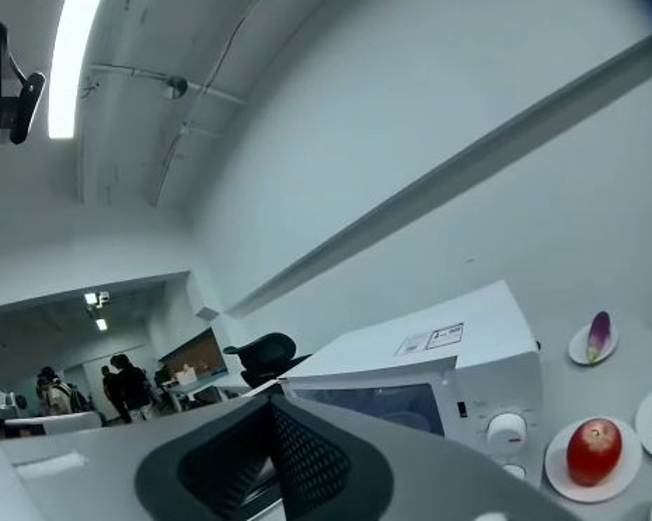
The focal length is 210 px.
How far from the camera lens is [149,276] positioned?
177.9 centimetres

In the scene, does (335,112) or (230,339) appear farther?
(230,339)

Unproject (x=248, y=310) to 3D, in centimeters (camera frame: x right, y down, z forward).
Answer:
(-82.7, 53.4, 213.6)

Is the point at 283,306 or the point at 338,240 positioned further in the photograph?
the point at 283,306

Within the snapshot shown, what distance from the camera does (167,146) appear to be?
1712 millimetres

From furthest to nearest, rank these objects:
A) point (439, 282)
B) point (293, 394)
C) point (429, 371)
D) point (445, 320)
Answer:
point (439, 282) > point (293, 394) > point (445, 320) > point (429, 371)

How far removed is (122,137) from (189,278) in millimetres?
1741

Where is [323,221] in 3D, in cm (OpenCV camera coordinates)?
(-1.5, -25.5, 141.7)

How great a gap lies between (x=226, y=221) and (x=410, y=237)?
1.67 m

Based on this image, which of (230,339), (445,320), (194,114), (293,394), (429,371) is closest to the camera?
(429,371)

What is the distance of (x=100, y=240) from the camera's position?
4.838 feet

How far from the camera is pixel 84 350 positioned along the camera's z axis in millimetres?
2420

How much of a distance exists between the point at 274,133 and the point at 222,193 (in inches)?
33.02

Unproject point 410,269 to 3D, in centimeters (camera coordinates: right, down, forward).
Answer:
(50.9, 4.7, 128.6)

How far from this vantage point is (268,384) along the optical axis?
1.220 ft

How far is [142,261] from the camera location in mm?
1775

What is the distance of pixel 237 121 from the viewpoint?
1758mm

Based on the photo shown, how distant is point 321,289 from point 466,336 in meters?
1.42

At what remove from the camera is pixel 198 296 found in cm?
214.5

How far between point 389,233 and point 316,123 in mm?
873

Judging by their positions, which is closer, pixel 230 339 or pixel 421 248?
pixel 421 248

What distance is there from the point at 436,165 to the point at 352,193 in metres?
0.48

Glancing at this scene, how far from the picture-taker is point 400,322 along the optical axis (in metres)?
0.45
